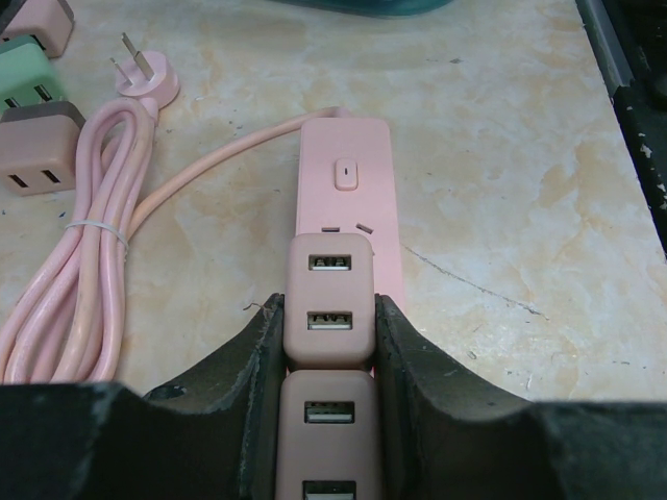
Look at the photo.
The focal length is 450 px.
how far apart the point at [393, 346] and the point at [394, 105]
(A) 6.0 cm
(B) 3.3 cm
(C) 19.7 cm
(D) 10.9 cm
(C) 19.7 cm
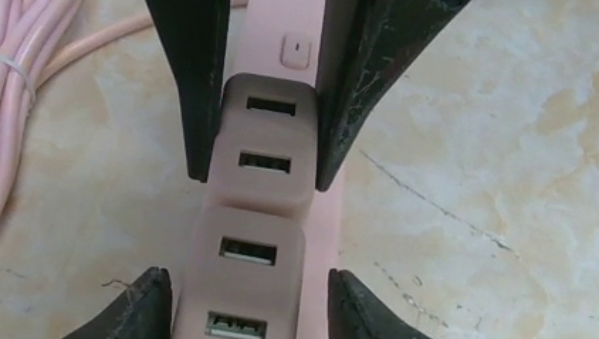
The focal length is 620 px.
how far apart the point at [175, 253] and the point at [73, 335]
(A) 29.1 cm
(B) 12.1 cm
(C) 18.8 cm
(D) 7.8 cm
(B) 12.1 cm
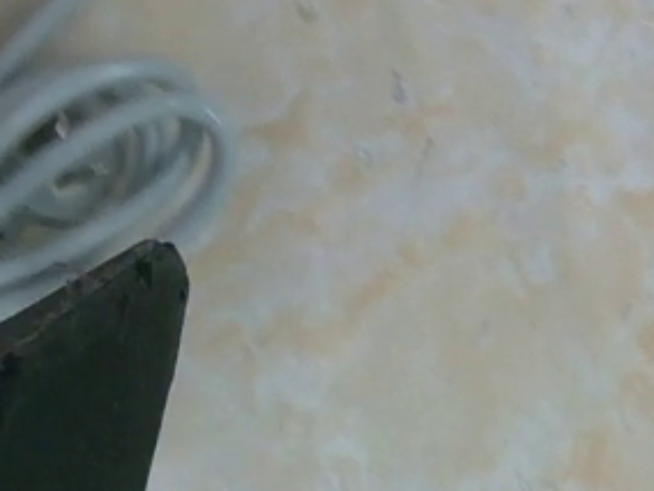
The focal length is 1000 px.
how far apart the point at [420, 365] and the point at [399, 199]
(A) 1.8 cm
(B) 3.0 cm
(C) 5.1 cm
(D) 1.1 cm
(C) 5.1 cm
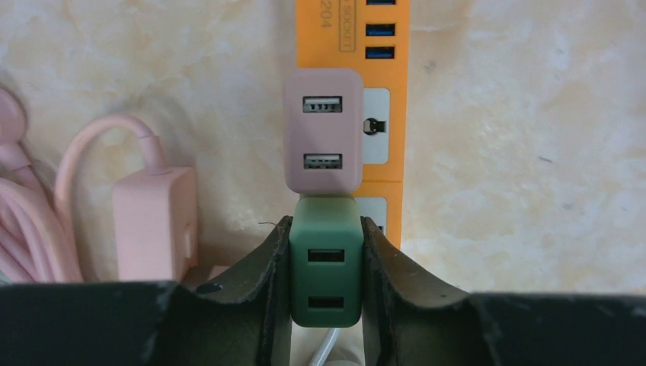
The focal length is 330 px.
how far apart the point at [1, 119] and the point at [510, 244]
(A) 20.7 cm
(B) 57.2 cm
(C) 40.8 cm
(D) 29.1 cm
(D) 29.1 cm
